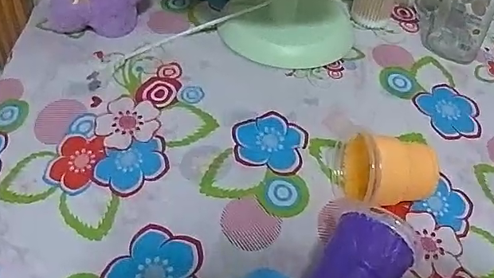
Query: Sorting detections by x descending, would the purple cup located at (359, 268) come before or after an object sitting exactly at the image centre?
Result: Before.
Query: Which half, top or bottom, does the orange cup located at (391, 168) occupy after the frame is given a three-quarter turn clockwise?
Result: Top.
